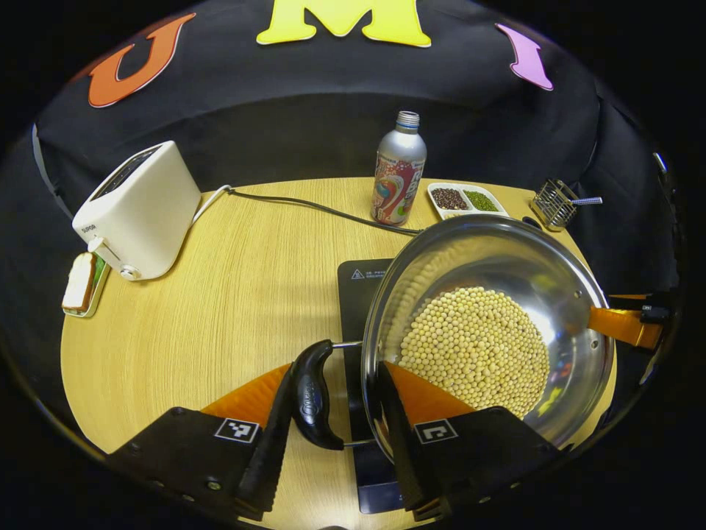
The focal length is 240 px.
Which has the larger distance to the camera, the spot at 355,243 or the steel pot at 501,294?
the spot at 355,243

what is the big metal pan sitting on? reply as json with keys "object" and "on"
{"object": "metal pan", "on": "black cooktop"}

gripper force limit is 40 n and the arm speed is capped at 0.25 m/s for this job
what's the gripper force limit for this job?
The gripper force limit is 40 n.

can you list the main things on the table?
toaster, bottle, divided tray, wire basket, cooktop, pan of beans, bread

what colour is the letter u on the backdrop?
The letter u is orange.

